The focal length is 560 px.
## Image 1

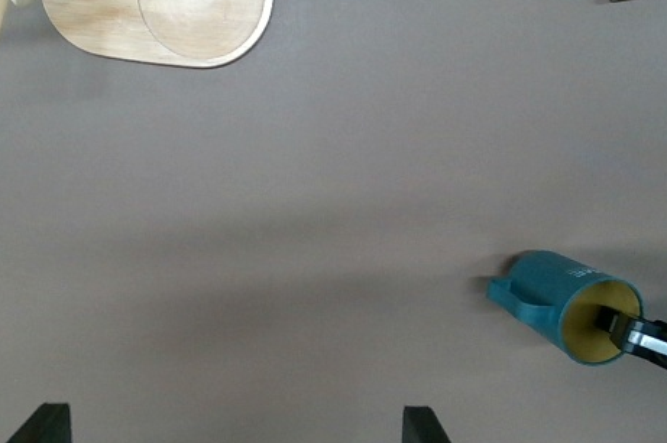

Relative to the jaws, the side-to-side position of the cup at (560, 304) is 24.8 cm right.
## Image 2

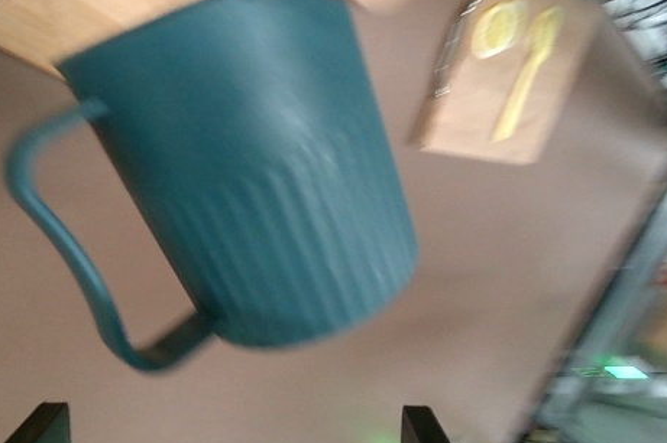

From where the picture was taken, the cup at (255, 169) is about 14.1 cm away.
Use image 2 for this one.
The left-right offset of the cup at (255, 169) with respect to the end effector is 0.6 cm right.
